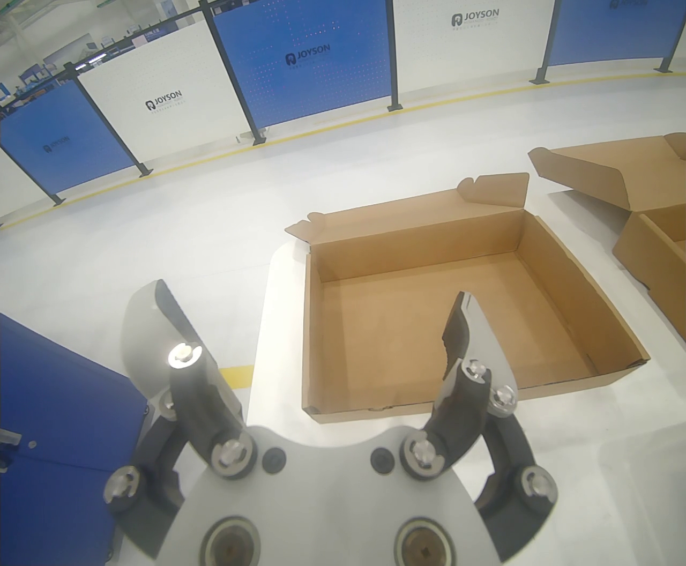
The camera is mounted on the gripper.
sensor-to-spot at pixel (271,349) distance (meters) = 0.36
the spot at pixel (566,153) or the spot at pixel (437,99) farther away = spot at pixel (437,99)
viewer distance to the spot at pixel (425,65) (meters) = 2.42
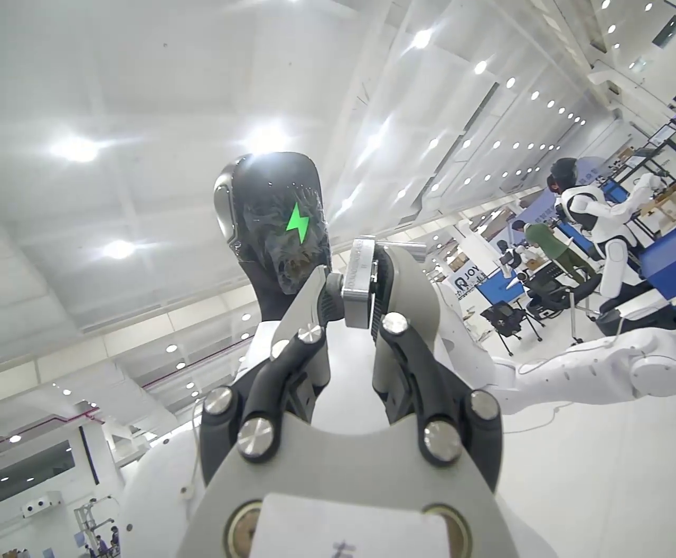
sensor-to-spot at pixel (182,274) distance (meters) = 3.81
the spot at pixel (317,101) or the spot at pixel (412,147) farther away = spot at pixel (412,147)
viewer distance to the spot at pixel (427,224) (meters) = 6.39
